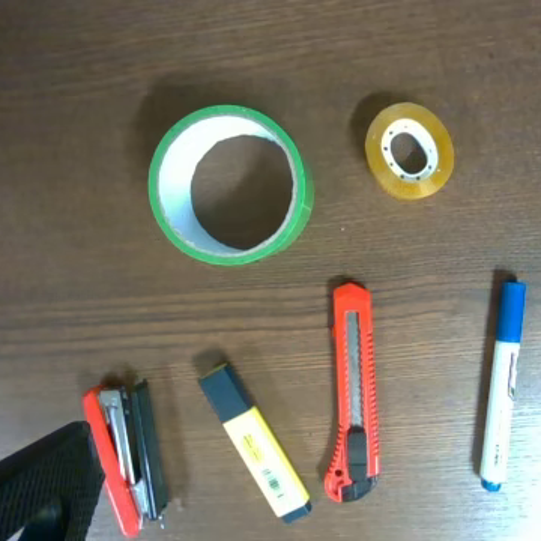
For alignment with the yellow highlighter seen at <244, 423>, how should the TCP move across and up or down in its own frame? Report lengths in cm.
6.1 to the left, then 15.4 down
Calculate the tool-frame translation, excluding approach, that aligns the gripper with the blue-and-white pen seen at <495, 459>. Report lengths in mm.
103 to the right, then 174 down
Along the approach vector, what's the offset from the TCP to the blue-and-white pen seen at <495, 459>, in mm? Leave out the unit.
167
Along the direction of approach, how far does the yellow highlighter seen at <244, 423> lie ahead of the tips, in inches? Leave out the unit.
7.0
